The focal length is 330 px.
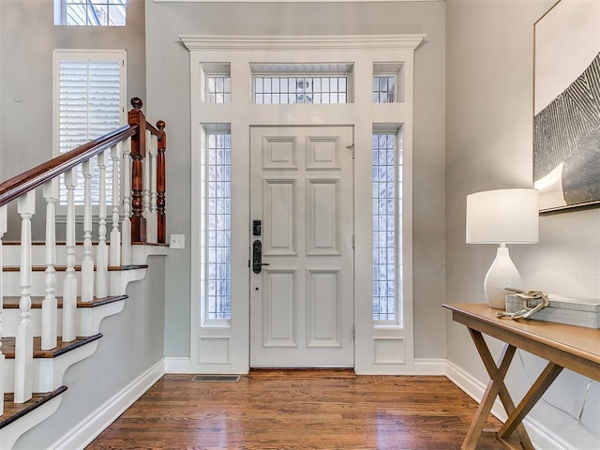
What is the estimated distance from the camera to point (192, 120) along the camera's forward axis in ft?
8.96

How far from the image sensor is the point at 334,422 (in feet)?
6.42

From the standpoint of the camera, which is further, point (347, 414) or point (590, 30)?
point (347, 414)

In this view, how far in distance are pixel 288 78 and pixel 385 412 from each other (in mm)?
2680

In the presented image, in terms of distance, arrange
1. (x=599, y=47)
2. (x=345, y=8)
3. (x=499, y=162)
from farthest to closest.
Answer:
(x=345, y=8)
(x=499, y=162)
(x=599, y=47)

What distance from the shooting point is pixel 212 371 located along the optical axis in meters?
2.67

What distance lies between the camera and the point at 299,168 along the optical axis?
2.76 metres

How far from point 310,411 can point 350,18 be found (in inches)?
118

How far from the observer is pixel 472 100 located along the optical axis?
2328 millimetres

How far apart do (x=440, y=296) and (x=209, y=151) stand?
2309mm

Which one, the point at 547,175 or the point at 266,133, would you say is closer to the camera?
the point at 547,175

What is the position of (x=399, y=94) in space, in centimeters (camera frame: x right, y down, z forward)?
(86, -112, 281)

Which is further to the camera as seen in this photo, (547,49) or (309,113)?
(309,113)

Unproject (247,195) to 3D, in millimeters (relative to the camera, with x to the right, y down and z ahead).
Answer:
(-441, -246, 2730)

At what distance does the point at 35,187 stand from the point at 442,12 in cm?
312

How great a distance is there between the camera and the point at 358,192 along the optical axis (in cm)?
272

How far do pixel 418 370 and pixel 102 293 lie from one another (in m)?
2.38

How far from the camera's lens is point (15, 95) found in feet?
10.5

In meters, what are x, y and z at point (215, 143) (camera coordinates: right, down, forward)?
(-0.74, -0.71, 2.87)

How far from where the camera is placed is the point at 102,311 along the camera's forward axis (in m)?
1.84

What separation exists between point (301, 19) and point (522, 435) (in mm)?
3153

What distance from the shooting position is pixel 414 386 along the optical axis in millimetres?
2459

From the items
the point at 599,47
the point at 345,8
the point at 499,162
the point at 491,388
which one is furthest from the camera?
the point at 345,8
